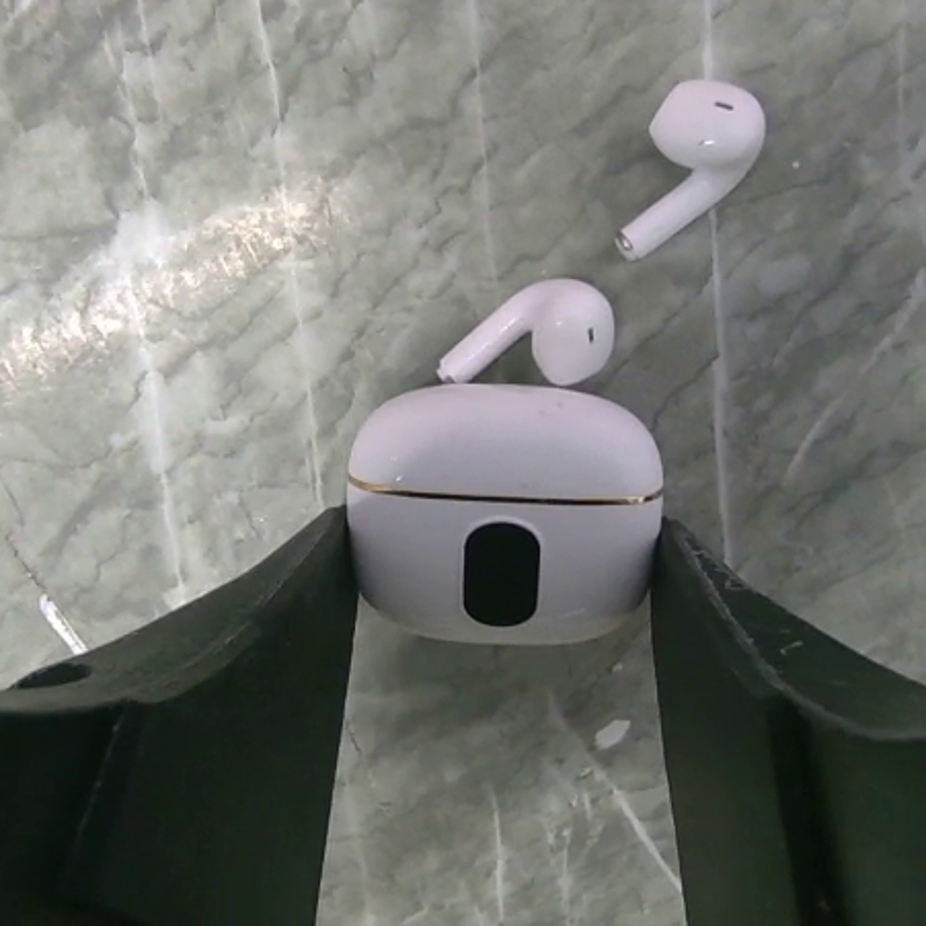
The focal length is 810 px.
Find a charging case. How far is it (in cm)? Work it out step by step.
Pixel: (504, 504)
Edge pixels: (348, 506), (660, 522)
Span in pixels = √((660 − 348)² + (522 − 506)²) = 312 px
True span ≈ 5.1 cm
Distance = focal length × true span / span in pixels = 810 × 5.1 / 312 = 13.2 cm
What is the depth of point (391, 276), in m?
0.142
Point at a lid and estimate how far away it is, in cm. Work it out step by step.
Pixel: (469, 442)
Edge pixels: (357, 435), (656, 450)
Span in pixels = √((656 − 357)² + (450 − 435)²) = 299 px
True span ≈ 4.9 cm
Distance = focal length × true span / span in pixels = 810 × 4.9 / 299 = 13.3 cm
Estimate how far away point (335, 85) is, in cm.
13.4
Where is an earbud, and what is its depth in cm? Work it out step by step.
Pixel: (709, 126)
Edge pixels: (647, 252), (731, 85)
Span in pixels = √((731 − 647)² + (252 − 85)²) = 187 px
True span ≈ 2.9 cm
Distance = focal length × true span / span in pixels = 810 × 2.9 / 187 = 12.6 cm
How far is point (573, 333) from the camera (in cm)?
13.8
